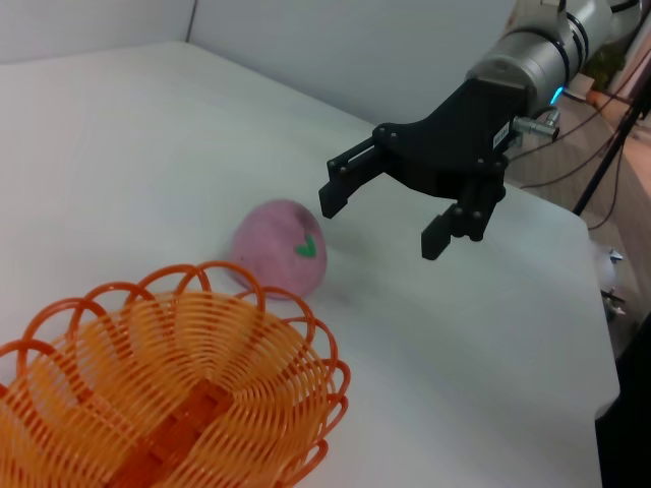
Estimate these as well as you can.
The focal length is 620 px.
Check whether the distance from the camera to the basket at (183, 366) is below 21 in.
Yep
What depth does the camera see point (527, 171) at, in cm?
270.3
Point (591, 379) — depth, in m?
0.414
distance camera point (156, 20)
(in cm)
72.0
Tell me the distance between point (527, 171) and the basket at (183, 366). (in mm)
2636
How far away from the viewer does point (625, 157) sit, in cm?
369.4
